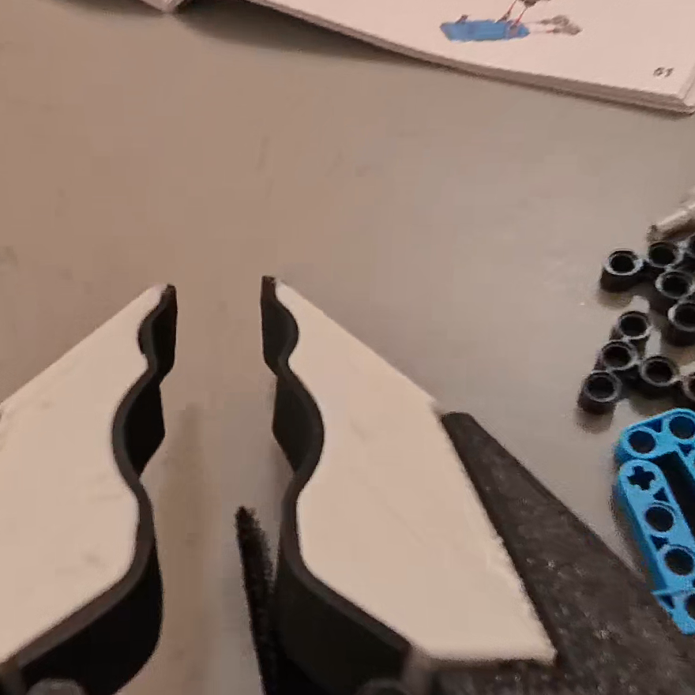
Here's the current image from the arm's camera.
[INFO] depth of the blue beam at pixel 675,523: 13.6 cm
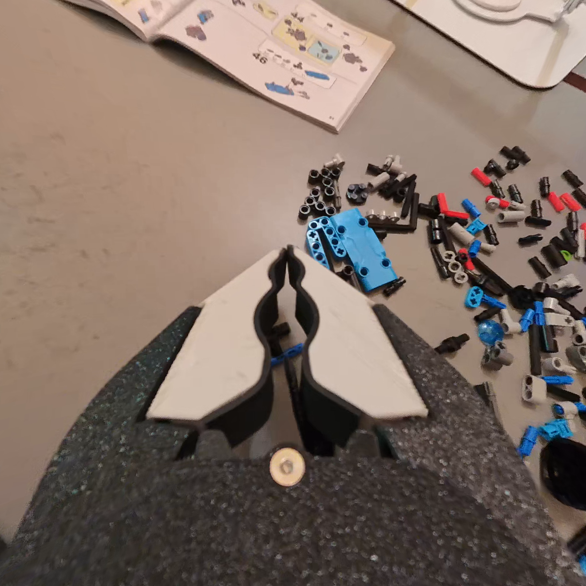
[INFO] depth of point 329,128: 22.8 cm
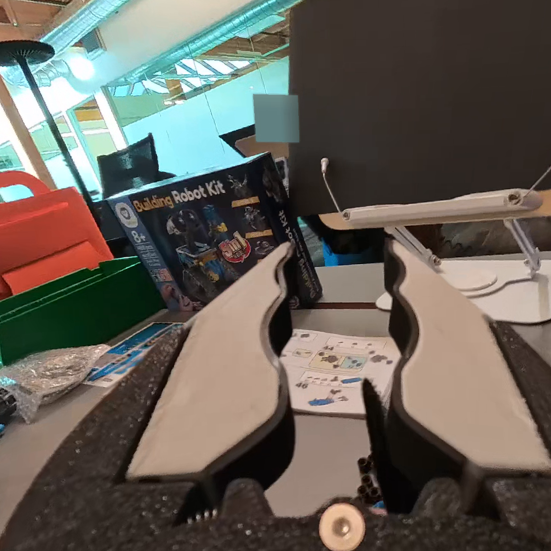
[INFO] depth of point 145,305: 78.1 cm
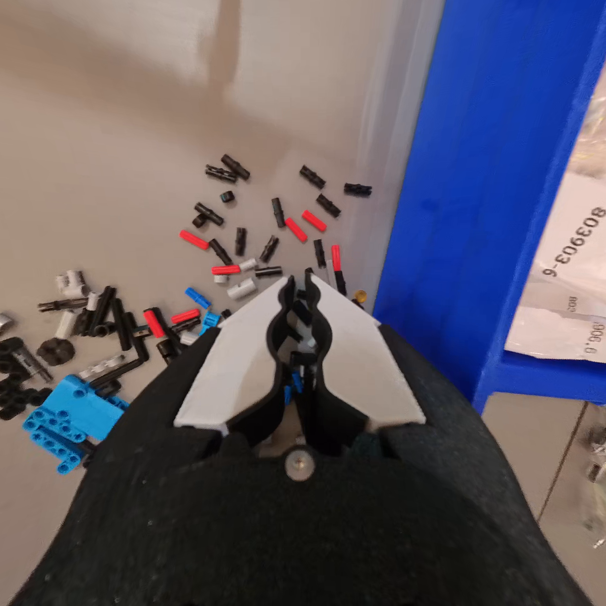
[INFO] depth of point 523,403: 20.4 cm
